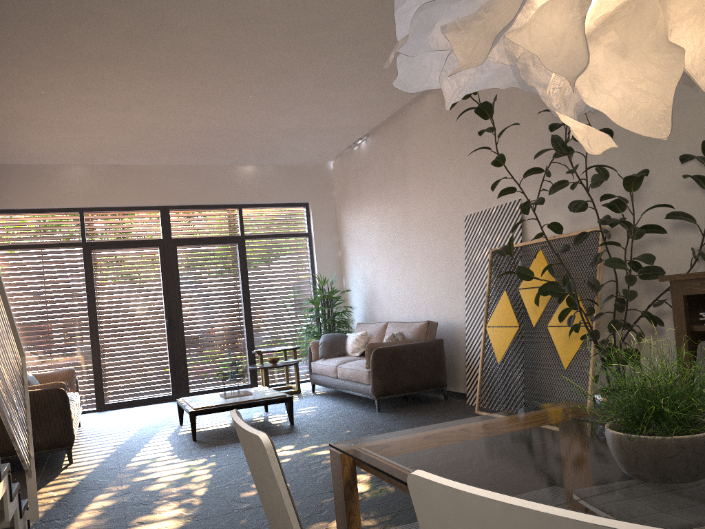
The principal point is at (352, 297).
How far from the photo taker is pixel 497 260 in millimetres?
6020

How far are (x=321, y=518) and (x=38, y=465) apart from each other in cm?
336

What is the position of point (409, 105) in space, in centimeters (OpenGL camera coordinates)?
(70, 236, -747)

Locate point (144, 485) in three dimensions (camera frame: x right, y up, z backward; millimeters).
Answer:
(-1511, -1362, -4439)

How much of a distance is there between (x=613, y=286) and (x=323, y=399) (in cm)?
414

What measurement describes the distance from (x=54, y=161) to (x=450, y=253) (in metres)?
5.33

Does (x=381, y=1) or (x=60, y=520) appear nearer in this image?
(x=60, y=520)

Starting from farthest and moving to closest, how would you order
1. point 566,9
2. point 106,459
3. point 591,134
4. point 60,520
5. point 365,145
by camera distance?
point 365,145, point 106,459, point 60,520, point 591,134, point 566,9

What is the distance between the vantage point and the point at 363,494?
3.75m

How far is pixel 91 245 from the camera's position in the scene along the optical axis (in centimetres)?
872

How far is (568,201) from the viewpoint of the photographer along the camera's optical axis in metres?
5.18

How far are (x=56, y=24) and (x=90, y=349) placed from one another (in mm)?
5280

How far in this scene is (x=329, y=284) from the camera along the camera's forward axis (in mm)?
9959

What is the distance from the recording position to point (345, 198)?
966 cm

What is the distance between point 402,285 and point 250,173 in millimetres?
3210

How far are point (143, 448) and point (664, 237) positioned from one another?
482cm

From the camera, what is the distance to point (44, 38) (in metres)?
4.67

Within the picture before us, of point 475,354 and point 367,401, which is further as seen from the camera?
point 367,401

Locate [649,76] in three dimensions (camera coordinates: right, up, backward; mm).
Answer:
(595, 443, -1221)

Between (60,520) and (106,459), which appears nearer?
(60,520)

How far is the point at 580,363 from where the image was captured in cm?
520

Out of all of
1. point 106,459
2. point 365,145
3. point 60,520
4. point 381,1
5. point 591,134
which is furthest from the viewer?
point 365,145

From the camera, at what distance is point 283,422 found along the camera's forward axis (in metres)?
6.45
